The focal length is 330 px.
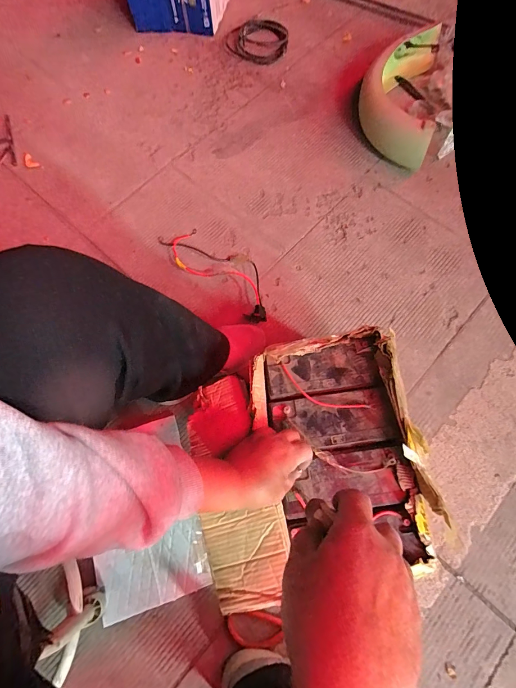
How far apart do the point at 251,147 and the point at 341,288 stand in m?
0.46

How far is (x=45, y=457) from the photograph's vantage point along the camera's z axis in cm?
21.7

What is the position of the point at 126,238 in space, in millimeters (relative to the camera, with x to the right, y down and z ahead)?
(-307, -248, 774)

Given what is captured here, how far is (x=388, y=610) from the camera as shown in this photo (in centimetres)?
17.9

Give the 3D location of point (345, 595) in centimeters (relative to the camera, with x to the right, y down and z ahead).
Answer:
(4.7, 13.4, 17.7)

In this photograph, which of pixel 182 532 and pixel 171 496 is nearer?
pixel 171 496

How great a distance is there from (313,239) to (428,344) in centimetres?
34.2

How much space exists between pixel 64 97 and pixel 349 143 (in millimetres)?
784

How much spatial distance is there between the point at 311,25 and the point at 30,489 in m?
1.42

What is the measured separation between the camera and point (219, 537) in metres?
0.40

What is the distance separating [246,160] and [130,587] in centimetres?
94.8

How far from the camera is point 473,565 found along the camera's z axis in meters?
0.56

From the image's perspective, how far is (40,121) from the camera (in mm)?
877

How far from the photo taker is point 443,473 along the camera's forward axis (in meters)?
0.61

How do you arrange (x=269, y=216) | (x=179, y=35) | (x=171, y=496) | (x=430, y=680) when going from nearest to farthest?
(x=171, y=496) < (x=430, y=680) < (x=269, y=216) < (x=179, y=35)

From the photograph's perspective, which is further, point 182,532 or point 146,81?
point 146,81

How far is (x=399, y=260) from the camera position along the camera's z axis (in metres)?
0.75

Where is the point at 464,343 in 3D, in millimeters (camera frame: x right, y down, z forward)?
(430, -2, 688)

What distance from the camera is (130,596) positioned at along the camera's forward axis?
1.828ft

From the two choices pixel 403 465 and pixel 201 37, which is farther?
pixel 201 37

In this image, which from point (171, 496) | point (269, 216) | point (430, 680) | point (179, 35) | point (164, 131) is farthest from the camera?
point (179, 35)

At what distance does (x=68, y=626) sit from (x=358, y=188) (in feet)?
3.26

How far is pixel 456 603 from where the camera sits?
21.80 inches
